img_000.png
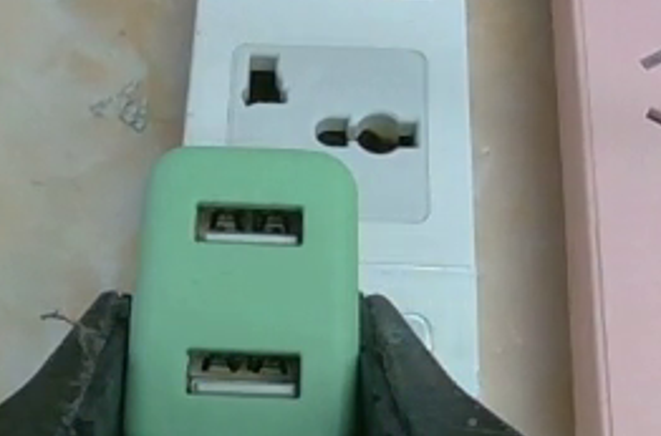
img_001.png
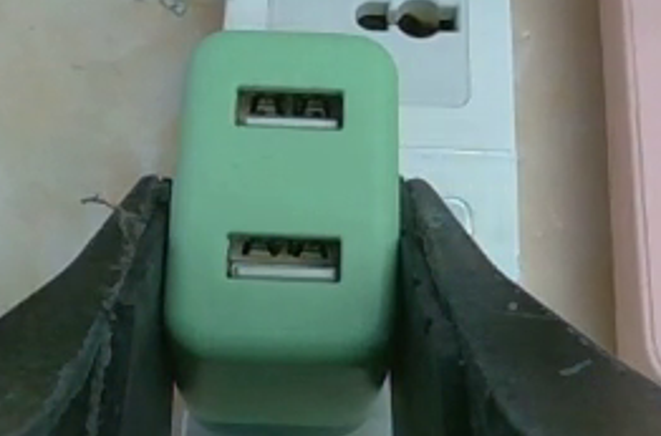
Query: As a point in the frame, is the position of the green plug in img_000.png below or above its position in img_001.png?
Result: below
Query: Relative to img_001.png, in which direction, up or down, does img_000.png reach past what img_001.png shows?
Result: up
